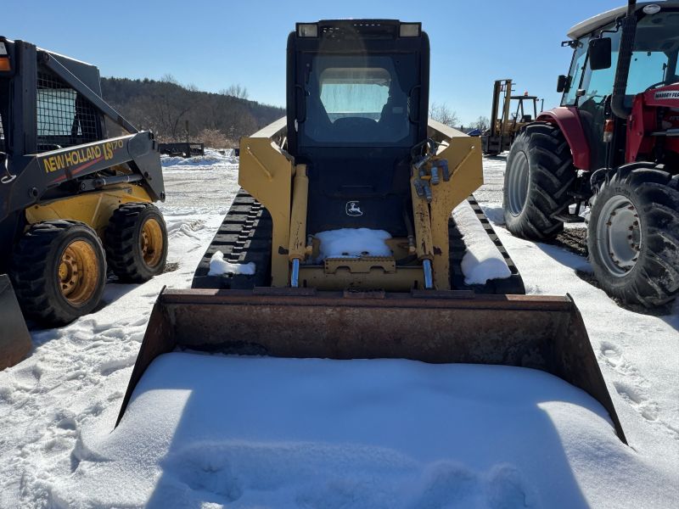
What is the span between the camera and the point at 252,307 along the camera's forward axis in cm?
284

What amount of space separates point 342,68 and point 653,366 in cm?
336

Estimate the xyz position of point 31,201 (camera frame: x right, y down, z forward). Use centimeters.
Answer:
(-248, -43, 373)

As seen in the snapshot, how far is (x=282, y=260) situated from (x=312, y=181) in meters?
0.94

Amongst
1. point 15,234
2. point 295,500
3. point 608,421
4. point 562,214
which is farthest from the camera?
point 562,214

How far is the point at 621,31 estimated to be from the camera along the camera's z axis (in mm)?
4574

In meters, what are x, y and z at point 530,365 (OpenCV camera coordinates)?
(1.15, 0.67, 2.79)

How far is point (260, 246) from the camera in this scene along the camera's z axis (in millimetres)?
3779

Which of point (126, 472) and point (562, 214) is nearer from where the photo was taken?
point (126, 472)

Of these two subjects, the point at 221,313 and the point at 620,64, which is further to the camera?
the point at 620,64

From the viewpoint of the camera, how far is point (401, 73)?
13.5 feet

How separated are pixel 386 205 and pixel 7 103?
3319mm

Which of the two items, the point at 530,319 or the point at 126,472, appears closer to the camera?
the point at 126,472

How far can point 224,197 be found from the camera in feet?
37.6

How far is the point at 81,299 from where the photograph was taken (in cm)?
410

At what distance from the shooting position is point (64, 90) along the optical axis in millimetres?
4578

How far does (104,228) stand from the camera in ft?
16.1

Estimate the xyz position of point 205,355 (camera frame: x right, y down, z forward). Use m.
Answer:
(-0.81, 0.61, 2.79)

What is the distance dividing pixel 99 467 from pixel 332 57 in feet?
11.6

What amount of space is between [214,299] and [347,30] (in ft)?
8.54

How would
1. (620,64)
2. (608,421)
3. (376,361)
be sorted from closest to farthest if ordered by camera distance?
1. (608,421)
2. (376,361)
3. (620,64)

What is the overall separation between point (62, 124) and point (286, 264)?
2926 mm

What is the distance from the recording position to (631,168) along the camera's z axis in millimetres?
4199
